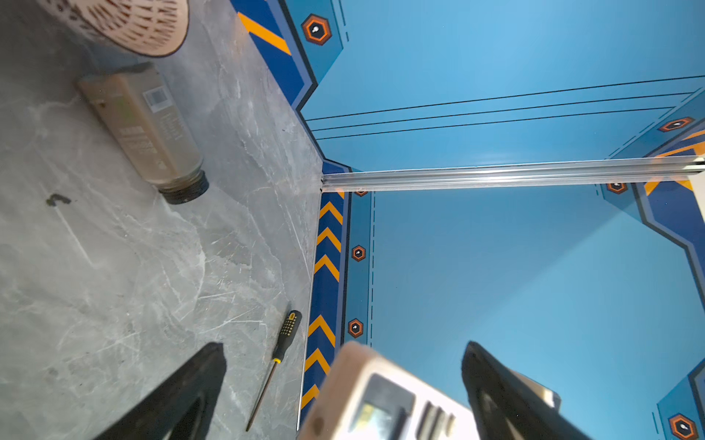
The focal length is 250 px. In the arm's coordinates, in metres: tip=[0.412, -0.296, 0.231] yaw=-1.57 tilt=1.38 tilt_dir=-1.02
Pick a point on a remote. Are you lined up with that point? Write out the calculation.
Remote: pixel (381, 403)
Where the gripper would land if lowered vertically: (341, 358)
Offset right in the image ≈ 0.001 m
Offset up in the image ≈ -0.014 m
Image right, in the arm's axes = (cos(yaw), sin(yaw)) = (cos(-1.57), sin(-1.57)) = (0.001, -1.000)
Image up, in the arm's axes = (-sin(yaw), cos(yaw)) = (1.000, 0.001)
Move = offset right × image right + offset up × image up = 0.001 × (0.001, -1.000) + (-0.014) × (1.000, 0.001) = (-0.014, -0.001) m
New position = tip + move = (0.412, -0.296) + (-0.014, -0.001) = (0.398, -0.297) m
Distance to move = √((-0.014)² + (-0.001)²) = 0.014 m
Lined up (within 0.02 m)? 0.014 < 0.02, so yes
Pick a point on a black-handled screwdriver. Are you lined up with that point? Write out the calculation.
Black-handled screwdriver: pixel (283, 334)
Where the gripper would land if lowered vertically: (341, 358)
Offset right in the image ≈ 0.359 m, ignoring height (the point only appears left of the landing spot because of the viewpoint)
Offset up in the image ≈ -0.132 m, ignoring height (the point only appears above the landing spot because of the viewpoint)
Image right, in the arm's axes = (cos(yaw), sin(yaw)) = (cos(-1.57), sin(-1.57)) = (0.001, -1.000)
Image up, in the arm's axes = (-sin(yaw), cos(yaw)) = (1.000, 0.001)
Move = offset right × image right + offset up × image up = 0.359 × (0.001, -1.000) + (-0.132) × (1.000, 0.001) = (-0.132, -0.359) m
New position = tip + move = (0.412, -0.296) + (-0.132, -0.359) = (0.280, -0.655) m
Distance to move = √((-0.132)² + (-0.359)²) = 0.382 m
Lined up (within 0.02 m)? 0.382 ≥ 0.02, so no
